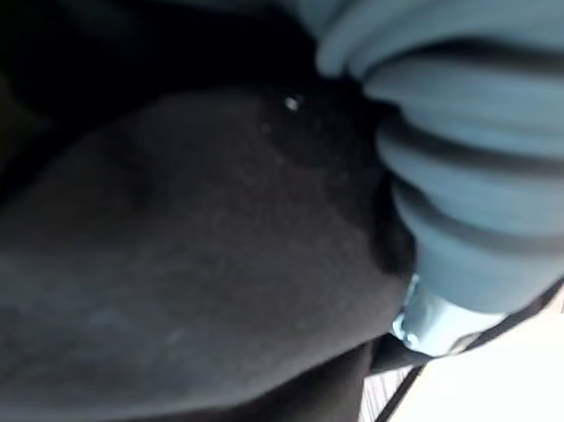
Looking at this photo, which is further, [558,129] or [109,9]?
[109,9]

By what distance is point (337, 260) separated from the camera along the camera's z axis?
7.3 centimetres

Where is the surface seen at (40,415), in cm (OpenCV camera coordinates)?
(-4.2, 3.6, 6.2)

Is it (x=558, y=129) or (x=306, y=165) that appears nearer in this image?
(x=558, y=129)

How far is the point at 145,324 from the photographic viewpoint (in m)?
0.062

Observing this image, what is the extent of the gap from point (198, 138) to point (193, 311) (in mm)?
32

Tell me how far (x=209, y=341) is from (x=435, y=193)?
5.3 centimetres

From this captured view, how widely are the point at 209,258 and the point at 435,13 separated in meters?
0.054

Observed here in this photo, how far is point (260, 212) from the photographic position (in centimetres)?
6.8

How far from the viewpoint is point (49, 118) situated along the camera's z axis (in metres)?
0.072

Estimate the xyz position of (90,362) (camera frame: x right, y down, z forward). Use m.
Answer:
(-0.033, 0.027, 0.063)

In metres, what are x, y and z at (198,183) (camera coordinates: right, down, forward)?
(-0.015, -0.005, 0.065)

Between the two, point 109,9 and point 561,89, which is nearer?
point 561,89

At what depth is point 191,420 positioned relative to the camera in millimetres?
75

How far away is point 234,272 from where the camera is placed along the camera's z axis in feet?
0.215

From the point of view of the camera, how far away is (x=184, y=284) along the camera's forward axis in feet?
0.204

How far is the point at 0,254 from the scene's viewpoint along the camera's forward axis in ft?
0.182

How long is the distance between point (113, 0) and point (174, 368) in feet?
0.240

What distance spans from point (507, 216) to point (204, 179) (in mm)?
57

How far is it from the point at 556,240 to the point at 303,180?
5.3 cm

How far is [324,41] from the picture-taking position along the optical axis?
0.206ft
